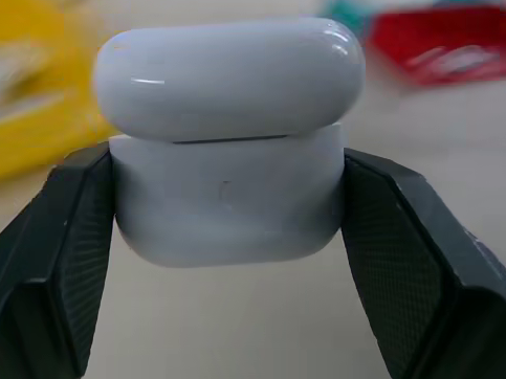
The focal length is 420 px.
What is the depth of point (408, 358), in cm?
6.5
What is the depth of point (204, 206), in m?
0.086
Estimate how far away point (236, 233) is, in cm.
8.5
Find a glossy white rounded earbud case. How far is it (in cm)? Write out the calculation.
Position in the image: (229, 159)
Edge pixels: (225, 24), (242, 262)
Span in pixels = sqrt((242 - 225)^2 + (262 - 24)^2) = 239 px
Real span: about 4.9 cm
Distance from the camera = focal length * real span / span in pixels = 420 * 4.9 / 239 = 8.6 cm
